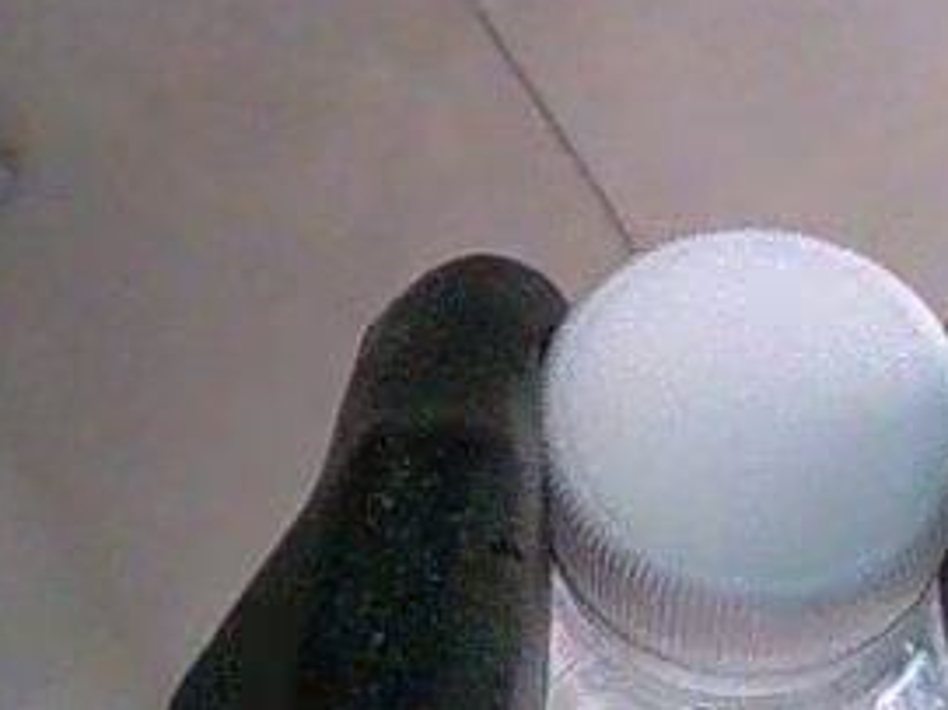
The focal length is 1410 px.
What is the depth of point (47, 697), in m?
0.751
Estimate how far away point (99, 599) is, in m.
0.734
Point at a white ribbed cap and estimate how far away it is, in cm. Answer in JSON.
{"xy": [753, 400], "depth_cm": 8.5}
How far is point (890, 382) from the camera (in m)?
0.086
